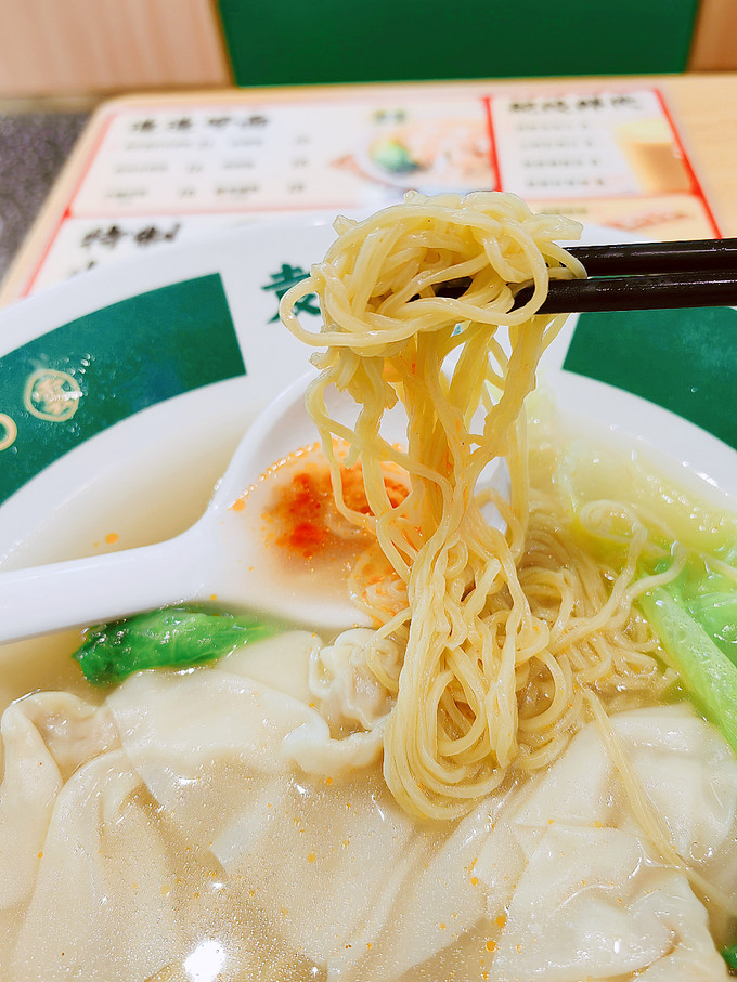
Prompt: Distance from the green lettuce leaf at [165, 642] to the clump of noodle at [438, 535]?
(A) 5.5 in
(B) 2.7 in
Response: B

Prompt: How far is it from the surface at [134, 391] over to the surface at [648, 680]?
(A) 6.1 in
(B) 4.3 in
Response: A

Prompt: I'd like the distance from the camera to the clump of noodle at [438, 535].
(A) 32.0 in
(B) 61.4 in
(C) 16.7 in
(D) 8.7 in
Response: D

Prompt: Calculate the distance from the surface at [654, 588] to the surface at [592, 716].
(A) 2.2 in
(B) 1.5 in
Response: B

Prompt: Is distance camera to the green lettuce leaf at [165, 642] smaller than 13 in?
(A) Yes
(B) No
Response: A

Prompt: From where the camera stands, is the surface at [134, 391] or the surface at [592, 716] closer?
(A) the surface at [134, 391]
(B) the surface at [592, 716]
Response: B

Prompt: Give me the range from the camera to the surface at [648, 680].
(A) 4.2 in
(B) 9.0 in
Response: B

